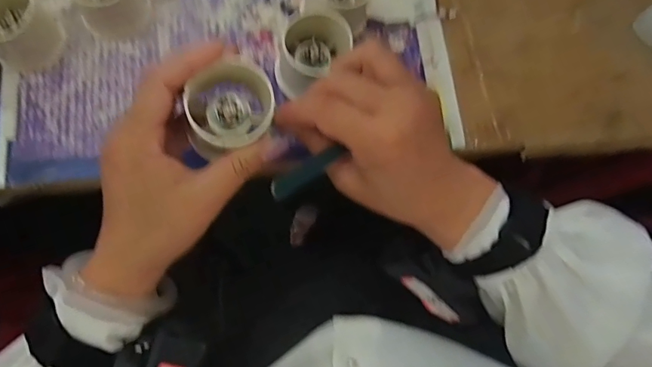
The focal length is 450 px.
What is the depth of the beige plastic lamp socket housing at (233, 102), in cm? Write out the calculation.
Endpoints: (186, 132), (273, 88)
Real size ≈ 5.9 cm
Size in the image = √((273 - 186)² + (132 - 88)²) = 97 px
Depth = focal length × real size / size in the image = 450 × 5.9 / 97 = 27.4 cm
